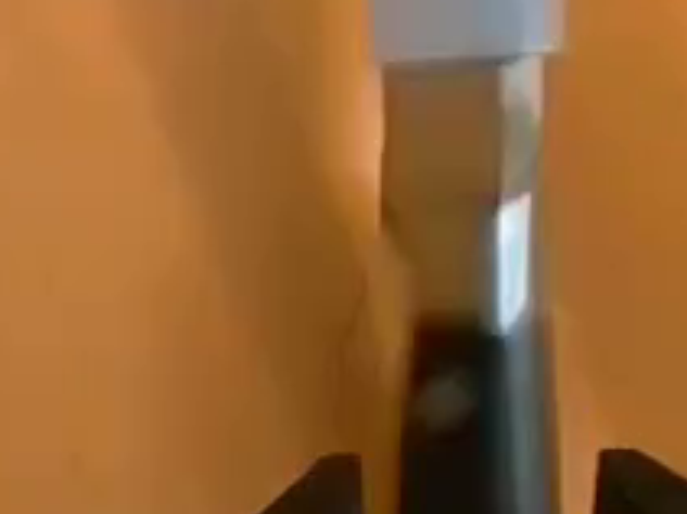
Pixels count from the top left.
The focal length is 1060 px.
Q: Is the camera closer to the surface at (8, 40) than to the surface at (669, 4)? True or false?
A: True
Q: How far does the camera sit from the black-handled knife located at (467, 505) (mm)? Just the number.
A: 116
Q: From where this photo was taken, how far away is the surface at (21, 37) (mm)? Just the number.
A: 130
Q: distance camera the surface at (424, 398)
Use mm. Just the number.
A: 117
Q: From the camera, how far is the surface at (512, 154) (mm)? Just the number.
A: 114
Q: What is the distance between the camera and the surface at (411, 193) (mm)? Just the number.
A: 113
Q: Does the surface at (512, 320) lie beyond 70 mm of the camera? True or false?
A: True
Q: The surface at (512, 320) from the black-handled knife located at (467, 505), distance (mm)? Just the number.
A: 21
